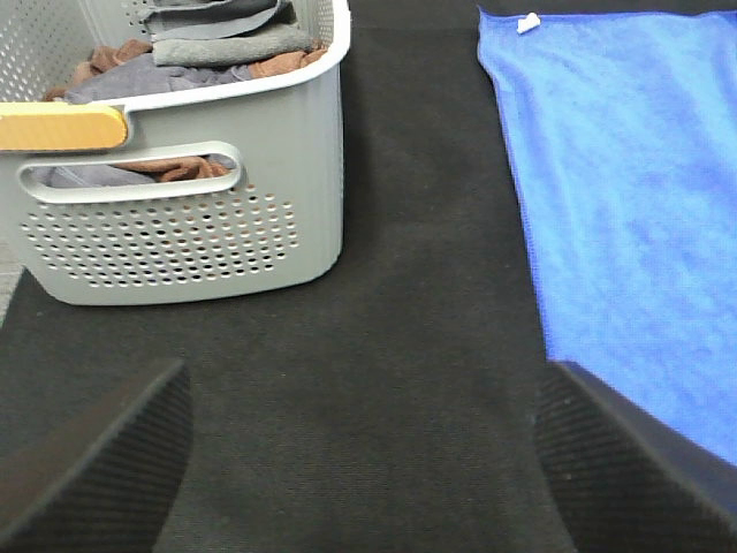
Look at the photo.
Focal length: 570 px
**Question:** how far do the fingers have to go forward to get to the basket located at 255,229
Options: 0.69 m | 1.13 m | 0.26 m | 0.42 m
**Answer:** 0.26 m

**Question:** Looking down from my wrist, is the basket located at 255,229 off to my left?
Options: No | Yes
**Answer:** Yes

